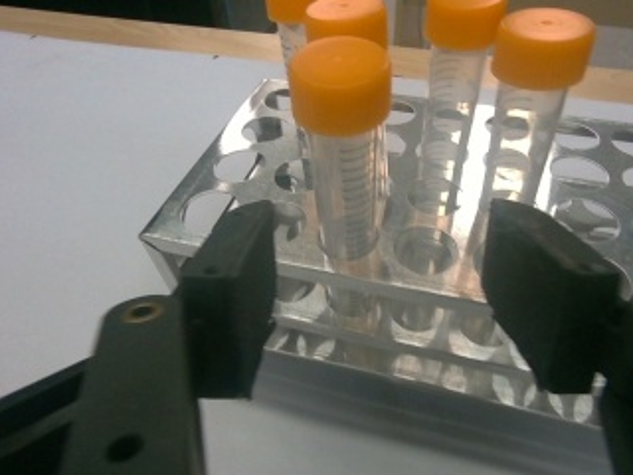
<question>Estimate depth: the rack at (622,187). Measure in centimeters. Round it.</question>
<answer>13</answer>
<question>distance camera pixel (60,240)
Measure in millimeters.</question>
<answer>241</answer>
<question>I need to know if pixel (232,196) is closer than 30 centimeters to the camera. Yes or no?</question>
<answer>yes</answer>
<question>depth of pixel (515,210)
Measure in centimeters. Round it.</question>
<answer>9</answer>
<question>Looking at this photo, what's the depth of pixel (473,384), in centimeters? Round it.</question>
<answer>15</answer>
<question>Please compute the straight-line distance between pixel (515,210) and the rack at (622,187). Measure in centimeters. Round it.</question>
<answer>7</answer>
